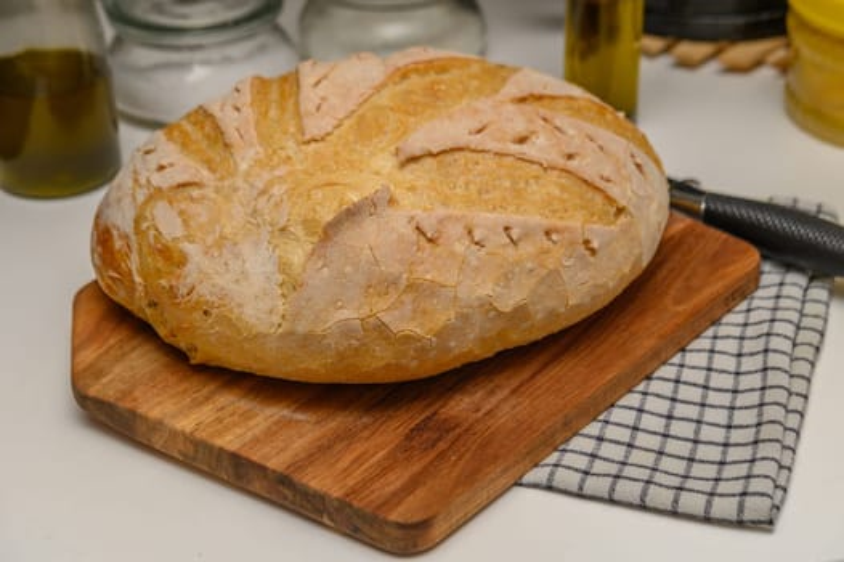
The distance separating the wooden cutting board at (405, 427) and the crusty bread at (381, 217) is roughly 10 centimeters.
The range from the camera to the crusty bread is 104 centimeters.
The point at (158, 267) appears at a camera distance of 107 centimeters.
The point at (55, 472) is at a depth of 106 centimeters.
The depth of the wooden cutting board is 104 centimeters.
